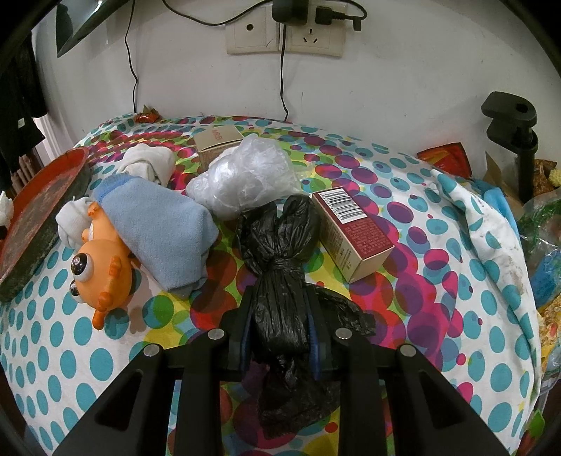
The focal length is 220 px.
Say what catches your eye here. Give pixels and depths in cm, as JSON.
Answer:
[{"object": "knotted black bag", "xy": [281, 274], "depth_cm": 11.8}, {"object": "orange toy", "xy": [98, 270], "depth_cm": 9.2}, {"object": "blue cloth", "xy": [158, 228], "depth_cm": 11.1}, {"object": "red box", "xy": [354, 235], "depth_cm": 12.9}]

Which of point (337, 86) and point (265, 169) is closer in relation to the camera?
point (265, 169)

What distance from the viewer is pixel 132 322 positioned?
0.115 meters

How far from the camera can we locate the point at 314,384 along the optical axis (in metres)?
0.082

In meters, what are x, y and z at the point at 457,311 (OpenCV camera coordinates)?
(0.136, 0.056, 0.116)

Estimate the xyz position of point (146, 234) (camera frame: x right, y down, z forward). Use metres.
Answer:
(-0.077, -0.002, 0.108)

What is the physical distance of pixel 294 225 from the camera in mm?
137

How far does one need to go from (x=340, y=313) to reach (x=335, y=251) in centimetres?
4.5

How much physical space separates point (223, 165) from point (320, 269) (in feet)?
0.316

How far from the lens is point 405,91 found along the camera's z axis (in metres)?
0.196

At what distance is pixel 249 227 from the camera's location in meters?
0.141

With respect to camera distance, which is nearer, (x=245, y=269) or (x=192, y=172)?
(x=245, y=269)

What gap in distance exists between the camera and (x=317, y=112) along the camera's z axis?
0.903 feet

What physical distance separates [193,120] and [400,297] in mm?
413

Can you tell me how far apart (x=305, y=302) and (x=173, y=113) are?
1.538 feet

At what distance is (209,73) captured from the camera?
0.276m

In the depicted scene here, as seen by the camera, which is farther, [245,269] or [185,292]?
[245,269]

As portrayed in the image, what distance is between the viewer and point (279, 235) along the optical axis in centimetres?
13.4
